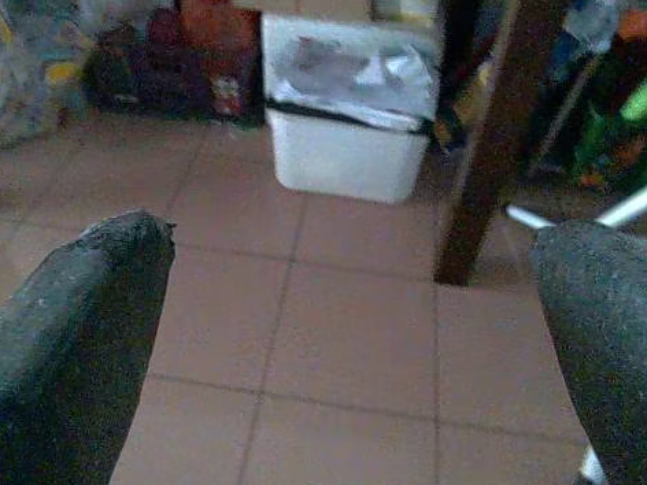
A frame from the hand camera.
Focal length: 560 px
point (352, 366) distance to camera	89.3 cm
nearest to cam (point (263, 481)|point (65, 47))	point (263, 481)
depth to point (633, 348)	7.0 cm
direct distance point (65, 47)–point (352, 366)	87.5 cm
Distance (point (633, 348), point (263, 481))	78.8 cm
point (442, 418) ↔ point (307, 313) distance	27.0 cm
camera depth of point (307, 313)	94.8 cm
point (442, 418) camera range	84.7 cm
